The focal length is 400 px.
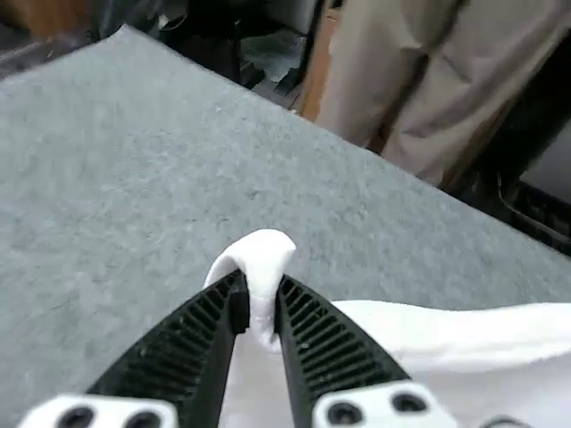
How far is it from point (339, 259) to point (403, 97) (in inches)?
16.75

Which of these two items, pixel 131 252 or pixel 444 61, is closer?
pixel 131 252

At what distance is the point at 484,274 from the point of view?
1.234ft

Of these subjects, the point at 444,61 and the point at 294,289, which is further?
the point at 444,61

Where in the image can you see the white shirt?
[428, 343]

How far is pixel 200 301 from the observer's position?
11.5 centimetres

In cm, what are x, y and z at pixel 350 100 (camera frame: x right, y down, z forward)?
(12.4, -17.8, 67.1)

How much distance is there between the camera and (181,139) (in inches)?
17.45

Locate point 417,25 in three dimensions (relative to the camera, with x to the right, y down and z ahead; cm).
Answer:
(19.7, -25.4, 56.6)

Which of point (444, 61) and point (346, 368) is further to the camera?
point (444, 61)

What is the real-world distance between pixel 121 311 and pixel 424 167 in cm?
55.5

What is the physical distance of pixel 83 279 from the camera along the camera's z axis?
12.81 inches

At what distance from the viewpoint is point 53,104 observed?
0.457 metres

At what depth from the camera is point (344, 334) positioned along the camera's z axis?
0.098 metres

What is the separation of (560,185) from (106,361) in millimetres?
1363

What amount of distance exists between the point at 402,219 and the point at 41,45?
5.016 feet

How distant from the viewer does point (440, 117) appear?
0.640 meters

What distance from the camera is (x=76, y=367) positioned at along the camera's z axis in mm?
276
